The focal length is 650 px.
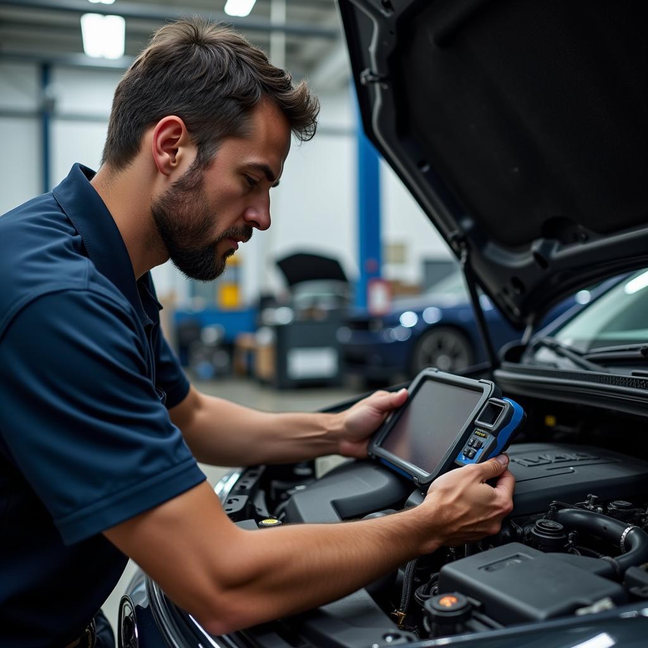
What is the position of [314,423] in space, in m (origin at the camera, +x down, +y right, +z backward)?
(0.26, -0.03, -1.67)

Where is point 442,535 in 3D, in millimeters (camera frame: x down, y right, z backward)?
(333, 186, -1025)

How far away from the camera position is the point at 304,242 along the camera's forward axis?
12.9m

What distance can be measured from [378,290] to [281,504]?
542cm

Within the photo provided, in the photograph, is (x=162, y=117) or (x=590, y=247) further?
(x=590, y=247)

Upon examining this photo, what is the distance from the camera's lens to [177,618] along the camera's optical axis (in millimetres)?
1016

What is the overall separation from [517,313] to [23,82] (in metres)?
12.3

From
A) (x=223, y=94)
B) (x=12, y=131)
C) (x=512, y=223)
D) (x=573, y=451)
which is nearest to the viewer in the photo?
(x=223, y=94)

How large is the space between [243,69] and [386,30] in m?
0.45

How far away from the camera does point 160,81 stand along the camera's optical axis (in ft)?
3.83

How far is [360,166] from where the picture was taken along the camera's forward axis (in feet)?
25.9

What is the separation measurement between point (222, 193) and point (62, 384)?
459mm

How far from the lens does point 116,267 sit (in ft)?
3.72

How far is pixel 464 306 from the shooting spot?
231 inches

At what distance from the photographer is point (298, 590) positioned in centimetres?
89

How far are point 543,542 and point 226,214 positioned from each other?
77cm

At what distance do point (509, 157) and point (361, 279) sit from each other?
20.8 feet

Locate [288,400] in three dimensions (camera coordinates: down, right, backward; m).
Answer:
(0.74, -0.35, -6.30)

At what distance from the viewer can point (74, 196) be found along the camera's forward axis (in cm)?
113

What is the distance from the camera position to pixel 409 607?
1.06 meters

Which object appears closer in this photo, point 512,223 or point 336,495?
point 336,495

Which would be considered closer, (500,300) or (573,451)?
(573,451)

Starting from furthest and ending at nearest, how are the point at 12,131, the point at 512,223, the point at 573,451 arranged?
the point at 12,131
the point at 512,223
the point at 573,451
